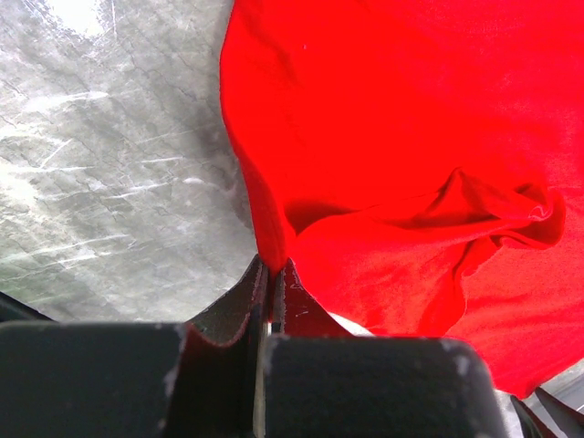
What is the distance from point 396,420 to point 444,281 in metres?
0.248

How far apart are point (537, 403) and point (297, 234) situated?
1.671 feet

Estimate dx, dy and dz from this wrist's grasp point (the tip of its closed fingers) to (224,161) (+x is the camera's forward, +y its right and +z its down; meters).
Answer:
(0.011, -0.024, -0.044)

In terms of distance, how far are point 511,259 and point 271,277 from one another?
0.233 meters

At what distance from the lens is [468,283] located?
270 mm

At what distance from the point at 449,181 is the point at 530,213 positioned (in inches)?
1.98

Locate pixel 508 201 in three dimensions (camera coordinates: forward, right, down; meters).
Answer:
(0.198, 0.122, -0.011)

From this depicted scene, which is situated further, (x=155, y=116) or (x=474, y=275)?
(x=474, y=275)

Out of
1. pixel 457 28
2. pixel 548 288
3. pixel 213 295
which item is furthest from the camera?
pixel 548 288

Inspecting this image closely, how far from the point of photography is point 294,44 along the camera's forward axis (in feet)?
0.433

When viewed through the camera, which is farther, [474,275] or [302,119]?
[474,275]

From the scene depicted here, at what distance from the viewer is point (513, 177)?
209mm

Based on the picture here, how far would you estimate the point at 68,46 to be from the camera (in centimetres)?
11.9

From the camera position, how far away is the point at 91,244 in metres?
0.166

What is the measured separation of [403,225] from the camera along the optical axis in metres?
0.205

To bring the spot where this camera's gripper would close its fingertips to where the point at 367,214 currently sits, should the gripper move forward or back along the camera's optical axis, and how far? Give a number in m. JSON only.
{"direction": "forward", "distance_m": 0.045}

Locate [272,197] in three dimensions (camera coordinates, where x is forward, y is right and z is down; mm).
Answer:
(166, -9, -11)

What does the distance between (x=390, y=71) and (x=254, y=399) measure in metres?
0.136

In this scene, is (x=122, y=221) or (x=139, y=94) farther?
(x=122, y=221)

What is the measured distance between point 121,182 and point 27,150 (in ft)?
0.113

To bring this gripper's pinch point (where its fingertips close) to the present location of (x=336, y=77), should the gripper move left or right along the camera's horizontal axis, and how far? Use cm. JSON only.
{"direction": "right", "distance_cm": 2.5}

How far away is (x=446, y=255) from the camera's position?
9.32 inches

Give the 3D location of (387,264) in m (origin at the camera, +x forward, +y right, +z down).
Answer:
(0.221, 0.060, 0.027)

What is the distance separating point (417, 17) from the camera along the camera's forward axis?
13.7cm

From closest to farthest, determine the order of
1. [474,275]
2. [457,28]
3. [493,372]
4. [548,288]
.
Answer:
[457,28] < [474,275] < [548,288] < [493,372]

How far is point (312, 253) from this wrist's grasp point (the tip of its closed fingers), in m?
0.051

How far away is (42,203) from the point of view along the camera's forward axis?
14.8 centimetres
